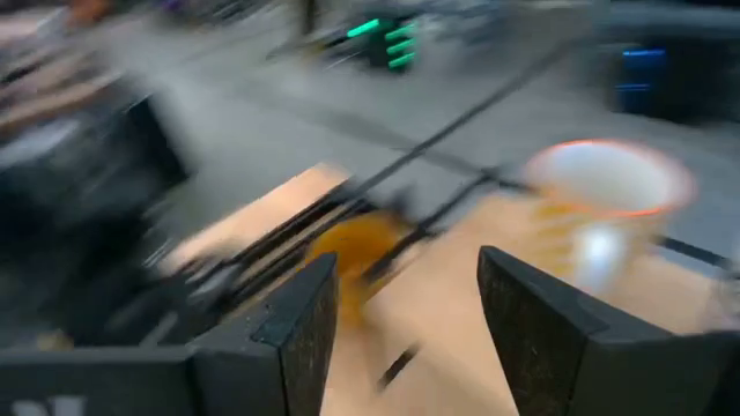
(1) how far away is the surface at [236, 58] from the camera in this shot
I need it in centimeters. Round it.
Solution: 426 cm
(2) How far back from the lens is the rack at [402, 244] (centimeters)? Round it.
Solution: 46 cm
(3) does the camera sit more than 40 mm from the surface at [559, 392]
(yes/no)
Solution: yes
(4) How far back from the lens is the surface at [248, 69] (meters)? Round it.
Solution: 3.93 m
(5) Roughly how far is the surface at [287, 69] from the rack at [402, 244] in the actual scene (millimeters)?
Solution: 3754 mm
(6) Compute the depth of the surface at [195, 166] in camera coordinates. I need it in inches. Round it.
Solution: 100 in
